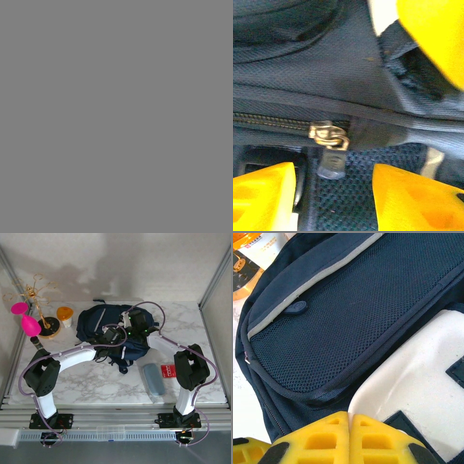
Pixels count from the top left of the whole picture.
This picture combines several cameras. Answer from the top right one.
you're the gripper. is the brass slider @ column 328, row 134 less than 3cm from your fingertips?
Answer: yes
